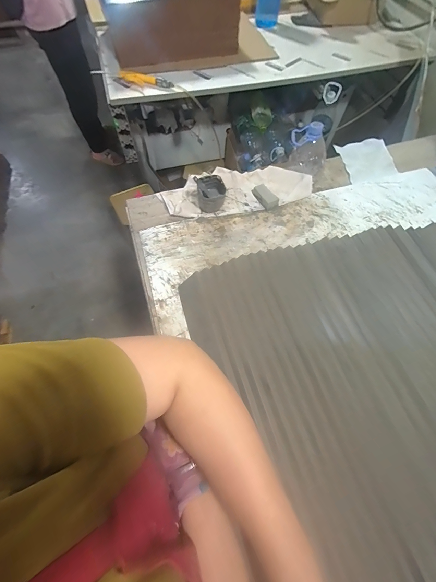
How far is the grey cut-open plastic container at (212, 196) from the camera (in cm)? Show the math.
Endpoints: (210, 174), (210, 213)
True span ≈ 9.2 cm
Apparent span = 213 − 174 = 39 px
Focal length ≈ 260 px
Distance = focal length × true span ÷ apparent span = 260 × 9.2 ÷ 39 = 61.3 cm
